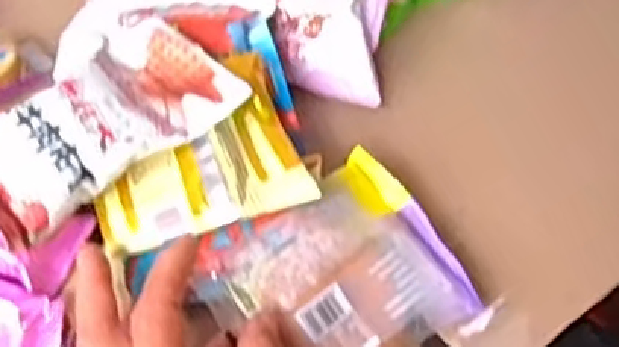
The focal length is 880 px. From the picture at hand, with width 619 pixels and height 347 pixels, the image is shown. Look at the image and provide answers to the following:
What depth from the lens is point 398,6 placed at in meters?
0.544

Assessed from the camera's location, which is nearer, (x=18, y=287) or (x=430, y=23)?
(x=18, y=287)

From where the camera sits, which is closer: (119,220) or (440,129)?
(119,220)

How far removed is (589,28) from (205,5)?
9.54 inches

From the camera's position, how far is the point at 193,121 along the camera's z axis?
433mm

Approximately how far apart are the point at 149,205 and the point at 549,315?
0.206 metres

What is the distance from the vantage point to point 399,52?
533 mm

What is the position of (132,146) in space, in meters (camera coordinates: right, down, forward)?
(-0.084, -0.013, 0.416)

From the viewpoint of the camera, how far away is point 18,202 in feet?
1.306

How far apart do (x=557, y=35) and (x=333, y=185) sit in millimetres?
207

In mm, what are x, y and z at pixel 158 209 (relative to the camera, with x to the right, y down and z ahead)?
(-73, 18, 422)

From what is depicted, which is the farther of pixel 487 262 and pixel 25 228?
pixel 487 262

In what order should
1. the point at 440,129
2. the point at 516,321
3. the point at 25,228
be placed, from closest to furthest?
the point at 25,228, the point at 516,321, the point at 440,129

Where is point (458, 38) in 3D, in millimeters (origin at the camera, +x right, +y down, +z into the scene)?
(93, -84, 546)

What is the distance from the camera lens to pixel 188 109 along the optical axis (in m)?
0.437

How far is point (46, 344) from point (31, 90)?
0.179m

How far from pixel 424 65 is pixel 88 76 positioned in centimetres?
20.5

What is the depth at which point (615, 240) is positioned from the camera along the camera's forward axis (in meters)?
0.473

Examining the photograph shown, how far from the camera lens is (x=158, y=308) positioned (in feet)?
1.143

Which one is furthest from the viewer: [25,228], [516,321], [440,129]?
[440,129]

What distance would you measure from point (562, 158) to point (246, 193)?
19.8 centimetres

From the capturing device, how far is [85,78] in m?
0.428

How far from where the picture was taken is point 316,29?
0.501 m
